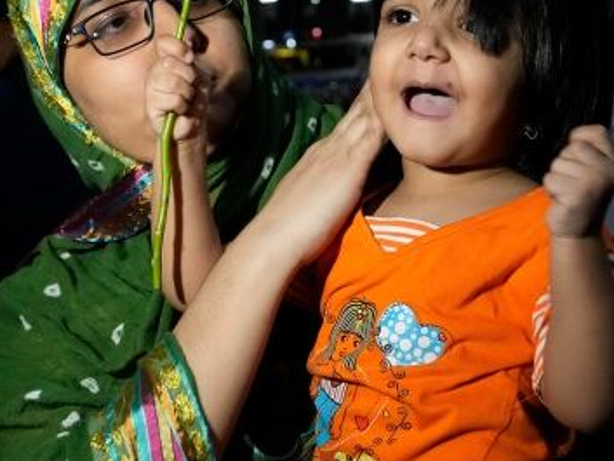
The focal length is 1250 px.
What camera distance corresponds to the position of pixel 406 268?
124cm

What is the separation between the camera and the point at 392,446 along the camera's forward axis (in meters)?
1.21

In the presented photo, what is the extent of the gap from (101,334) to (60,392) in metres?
0.07

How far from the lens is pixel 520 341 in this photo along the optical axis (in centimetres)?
121

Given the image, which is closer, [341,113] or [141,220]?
[141,220]

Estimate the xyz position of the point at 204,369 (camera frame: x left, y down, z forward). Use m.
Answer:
(0.09, 0.13, 1.16)

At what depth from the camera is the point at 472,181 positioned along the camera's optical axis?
1.31m

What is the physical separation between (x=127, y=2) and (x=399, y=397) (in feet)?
1.66

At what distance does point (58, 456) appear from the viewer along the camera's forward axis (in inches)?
47.2

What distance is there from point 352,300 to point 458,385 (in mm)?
147

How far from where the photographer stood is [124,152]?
4.55 feet

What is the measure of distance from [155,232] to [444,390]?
316 mm

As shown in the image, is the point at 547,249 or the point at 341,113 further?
the point at 341,113

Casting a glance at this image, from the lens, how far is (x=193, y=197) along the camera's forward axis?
1237 mm

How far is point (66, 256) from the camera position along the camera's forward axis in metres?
1.36

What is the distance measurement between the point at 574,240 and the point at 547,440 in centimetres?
26

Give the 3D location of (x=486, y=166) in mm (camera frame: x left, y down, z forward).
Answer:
(-188, -68, 1307)

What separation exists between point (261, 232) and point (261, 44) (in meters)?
0.40

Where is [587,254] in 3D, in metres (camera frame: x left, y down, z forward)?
(-0.24, 0.02, 1.08)

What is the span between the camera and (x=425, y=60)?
3.97ft
